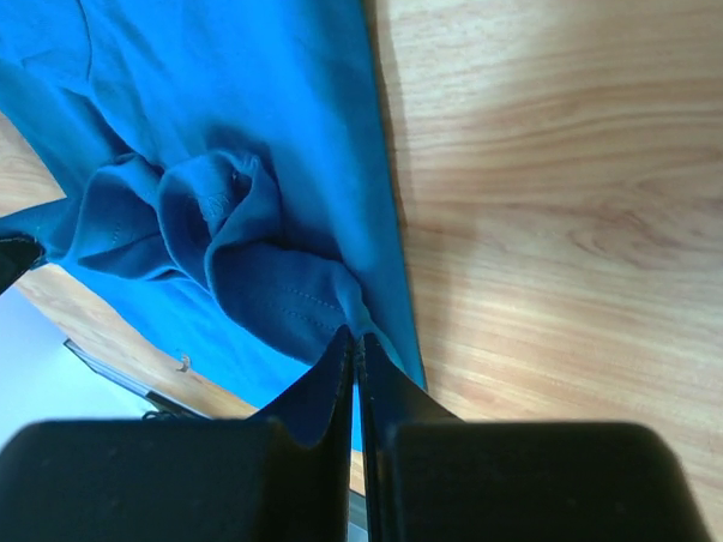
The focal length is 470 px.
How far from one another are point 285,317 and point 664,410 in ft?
0.406

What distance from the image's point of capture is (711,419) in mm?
137

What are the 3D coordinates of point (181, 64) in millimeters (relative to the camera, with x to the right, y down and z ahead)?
(-50, -58, 129)

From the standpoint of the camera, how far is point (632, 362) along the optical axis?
13.6 centimetres

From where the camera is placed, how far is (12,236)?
0.215m

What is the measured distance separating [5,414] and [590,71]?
0.856 m

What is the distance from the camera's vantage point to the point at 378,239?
13.7cm

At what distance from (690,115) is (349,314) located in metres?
0.096

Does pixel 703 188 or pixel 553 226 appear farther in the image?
pixel 553 226

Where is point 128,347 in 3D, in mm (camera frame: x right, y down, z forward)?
(-255, 83, 506)

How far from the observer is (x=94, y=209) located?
180 mm

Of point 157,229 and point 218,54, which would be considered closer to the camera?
point 218,54

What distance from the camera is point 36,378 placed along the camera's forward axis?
702 millimetres

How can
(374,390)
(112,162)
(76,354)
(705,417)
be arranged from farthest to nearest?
1. (76,354)
2. (112,162)
3. (705,417)
4. (374,390)

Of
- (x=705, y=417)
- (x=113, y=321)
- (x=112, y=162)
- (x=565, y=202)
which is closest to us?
(x=565, y=202)

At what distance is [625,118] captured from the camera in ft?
0.294

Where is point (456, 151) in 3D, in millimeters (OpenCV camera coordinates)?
(23, -30, 115)

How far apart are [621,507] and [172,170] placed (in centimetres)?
15.0

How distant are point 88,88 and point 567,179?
15.1 centimetres

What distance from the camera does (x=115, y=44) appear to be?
0.442 feet

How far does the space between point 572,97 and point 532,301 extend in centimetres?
6.5

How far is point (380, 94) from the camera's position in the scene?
113mm
